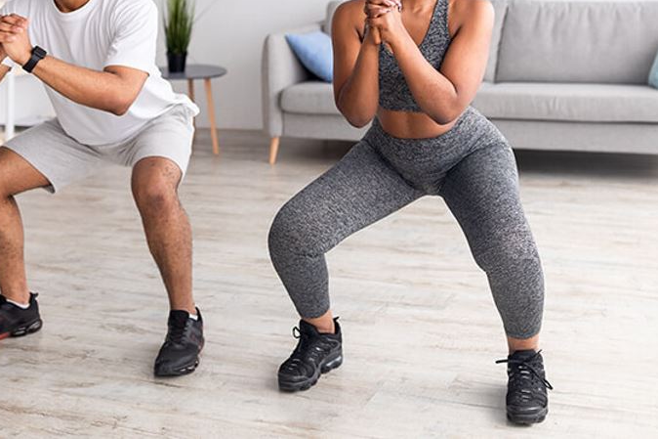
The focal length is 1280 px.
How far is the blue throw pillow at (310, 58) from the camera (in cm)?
587.5
